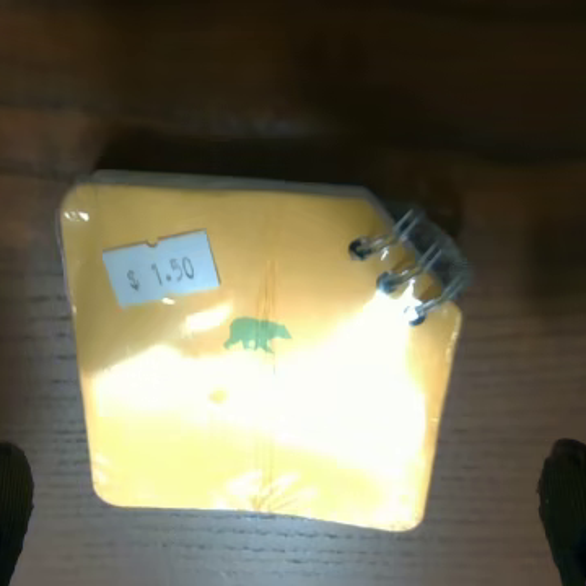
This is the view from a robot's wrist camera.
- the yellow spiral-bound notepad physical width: 8 centimeters
